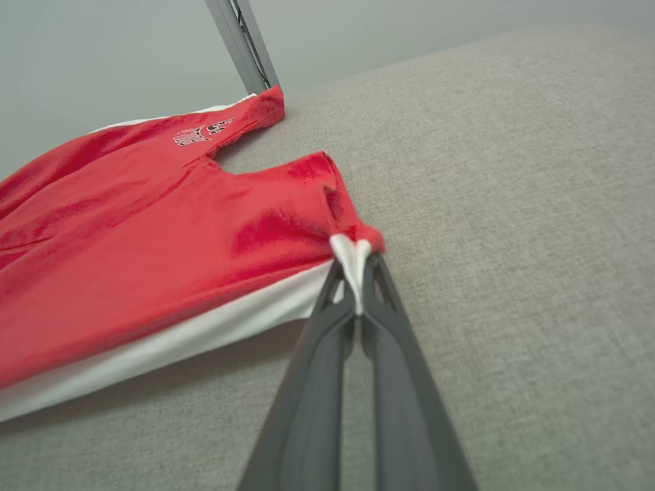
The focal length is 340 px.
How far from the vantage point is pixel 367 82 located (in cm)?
31.6

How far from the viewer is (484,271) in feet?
0.43

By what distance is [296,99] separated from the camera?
332 mm

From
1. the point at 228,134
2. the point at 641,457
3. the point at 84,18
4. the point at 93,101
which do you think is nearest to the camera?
the point at 641,457

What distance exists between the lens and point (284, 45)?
591 mm

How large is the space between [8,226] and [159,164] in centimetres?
11.1

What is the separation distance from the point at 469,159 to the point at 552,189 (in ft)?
0.16

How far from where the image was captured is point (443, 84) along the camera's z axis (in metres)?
0.26

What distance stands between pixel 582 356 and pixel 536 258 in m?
0.04

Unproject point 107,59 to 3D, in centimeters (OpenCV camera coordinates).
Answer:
(-38.5, -32.6, 60.2)

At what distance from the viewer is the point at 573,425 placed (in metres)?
0.09

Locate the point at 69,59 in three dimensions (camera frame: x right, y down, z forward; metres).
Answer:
(-0.448, -0.324, 0.599)

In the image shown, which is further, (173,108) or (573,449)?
(173,108)

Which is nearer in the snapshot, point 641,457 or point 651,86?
point 641,457

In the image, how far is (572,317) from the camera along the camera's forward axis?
0.363ft

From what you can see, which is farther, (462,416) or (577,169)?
(577,169)

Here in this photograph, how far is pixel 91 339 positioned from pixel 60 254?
0.10 m

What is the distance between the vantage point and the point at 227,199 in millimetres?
199

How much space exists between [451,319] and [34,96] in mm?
841

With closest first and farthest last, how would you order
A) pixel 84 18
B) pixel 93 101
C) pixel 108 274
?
1. pixel 108 274
2. pixel 84 18
3. pixel 93 101

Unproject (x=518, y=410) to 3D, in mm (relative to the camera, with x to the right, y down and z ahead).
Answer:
(60, 52, 98)

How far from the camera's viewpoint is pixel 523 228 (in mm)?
141

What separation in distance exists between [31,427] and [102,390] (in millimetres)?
33
